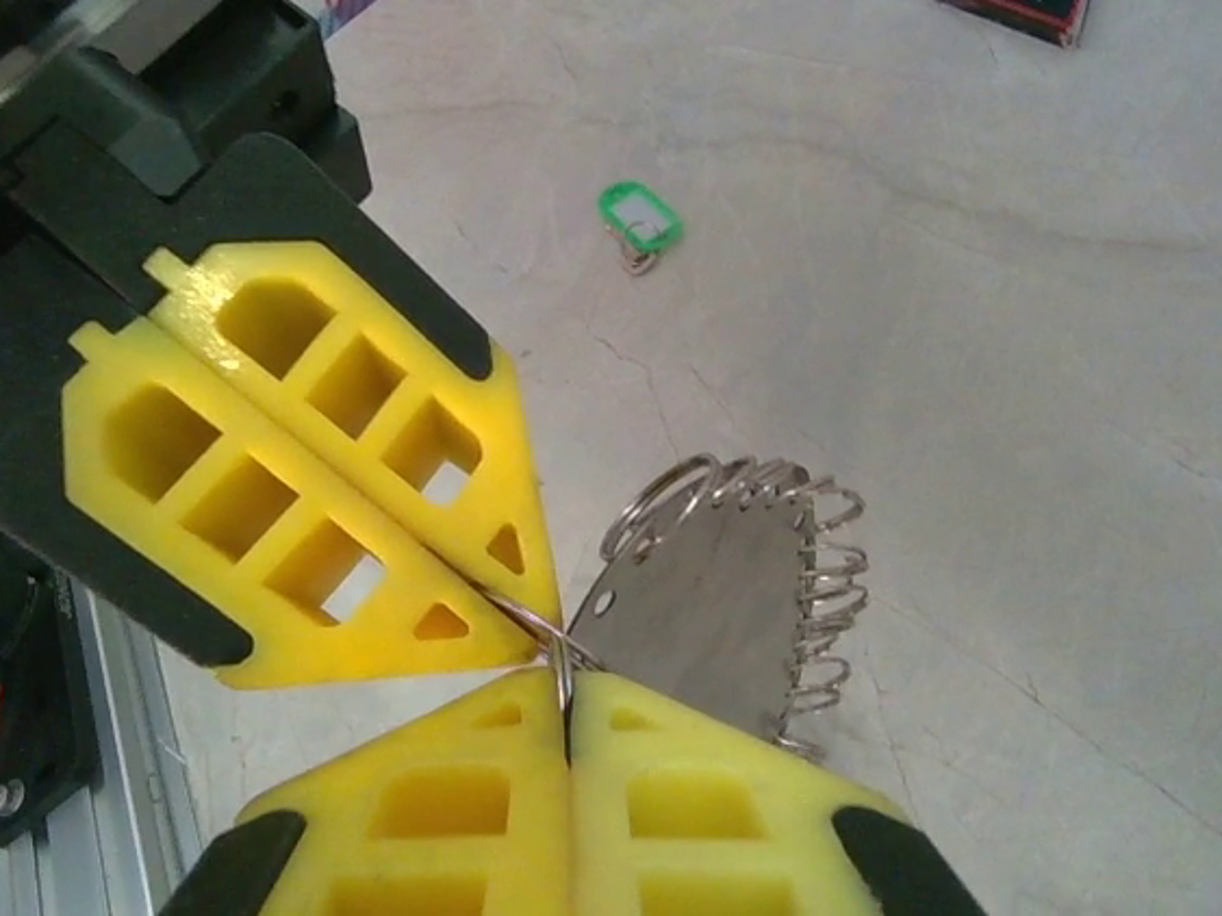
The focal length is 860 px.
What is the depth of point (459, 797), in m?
0.072
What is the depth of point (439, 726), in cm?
7.7
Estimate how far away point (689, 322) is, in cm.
33.2
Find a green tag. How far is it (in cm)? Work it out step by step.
Position in the image: (639, 215)
Opposite edges: (620, 236), (658, 197)
Size in pixels = sqrt((658 - 620)^2 + (236 - 197)^2) = 54 px
Physical size ≈ 2.5 cm
Depth = focal length * physical size / size in pixels = 860 * 2.5 / 54 = 39.8 cm
